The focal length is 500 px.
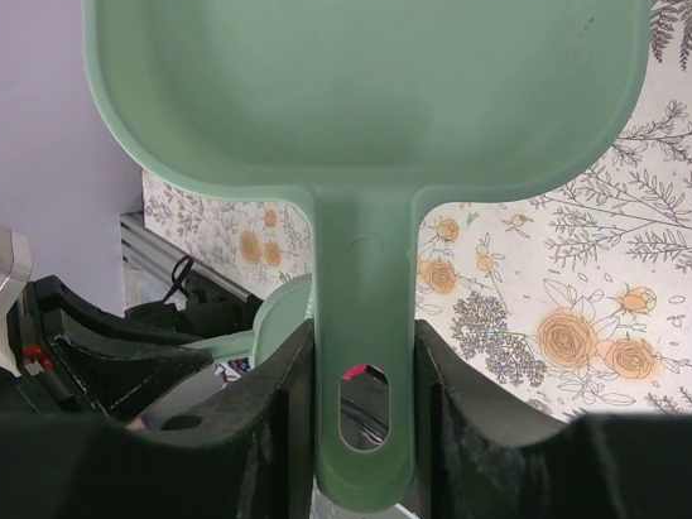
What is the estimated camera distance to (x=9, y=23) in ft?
2.003

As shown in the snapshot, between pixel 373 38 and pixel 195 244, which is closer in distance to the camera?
pixel 373 38

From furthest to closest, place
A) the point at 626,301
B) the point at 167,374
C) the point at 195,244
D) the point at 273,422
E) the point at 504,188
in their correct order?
the point at 195,244 → the point at 167,374 → the point at 626,301 → the point at 504,188 → the point at 273,422

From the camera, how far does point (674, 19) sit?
0.253 metres

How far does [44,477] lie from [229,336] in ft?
1.197

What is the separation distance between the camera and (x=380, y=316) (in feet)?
0.406

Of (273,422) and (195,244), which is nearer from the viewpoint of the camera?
(273,422)

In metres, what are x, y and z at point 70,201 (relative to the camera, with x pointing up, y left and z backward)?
(0.085, 0.402, -0.736)

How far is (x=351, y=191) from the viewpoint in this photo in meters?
0.120

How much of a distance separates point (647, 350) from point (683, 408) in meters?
0.040

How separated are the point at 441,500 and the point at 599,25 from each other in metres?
0.120

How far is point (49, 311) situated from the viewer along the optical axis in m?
0.307

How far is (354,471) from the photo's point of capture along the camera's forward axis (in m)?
0.129

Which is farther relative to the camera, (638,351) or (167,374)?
(167,374)

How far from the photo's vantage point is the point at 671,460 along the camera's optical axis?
31 mm

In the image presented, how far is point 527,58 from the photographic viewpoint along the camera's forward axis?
0.131 meters

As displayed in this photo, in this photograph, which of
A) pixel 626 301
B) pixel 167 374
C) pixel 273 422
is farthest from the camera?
pixel 167 374

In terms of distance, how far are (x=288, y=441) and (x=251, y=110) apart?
0.293 feet

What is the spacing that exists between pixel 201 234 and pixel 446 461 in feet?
1.932

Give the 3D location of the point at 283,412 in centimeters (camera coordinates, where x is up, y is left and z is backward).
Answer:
(-2.9, 1.2, -9.4)

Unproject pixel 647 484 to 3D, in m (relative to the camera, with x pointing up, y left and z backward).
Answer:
(-0.015, -0.020, -0.031)

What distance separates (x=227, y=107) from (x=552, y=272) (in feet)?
0.854

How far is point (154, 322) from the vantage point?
51.0 centimetres
